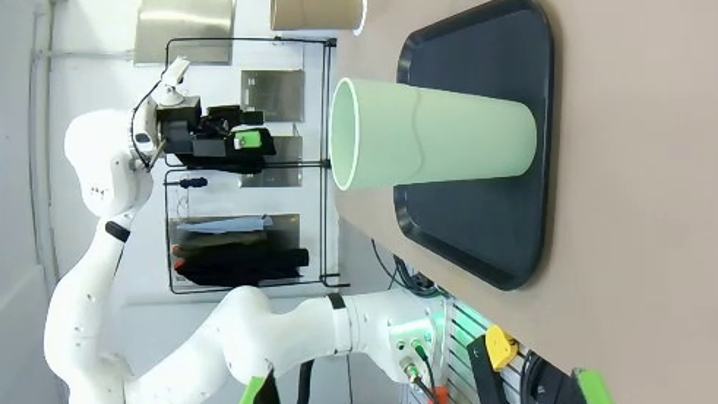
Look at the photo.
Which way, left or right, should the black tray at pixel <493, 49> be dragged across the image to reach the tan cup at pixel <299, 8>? left
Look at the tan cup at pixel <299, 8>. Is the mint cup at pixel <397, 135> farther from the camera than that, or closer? closer
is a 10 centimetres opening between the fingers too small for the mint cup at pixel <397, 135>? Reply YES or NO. NO
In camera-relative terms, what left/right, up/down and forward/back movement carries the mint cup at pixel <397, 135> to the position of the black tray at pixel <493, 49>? right by 8.7 centimetres, up by 10.7 centimetres, forward by 10.9 centimetres
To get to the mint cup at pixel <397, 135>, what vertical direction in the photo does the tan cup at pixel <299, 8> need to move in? down
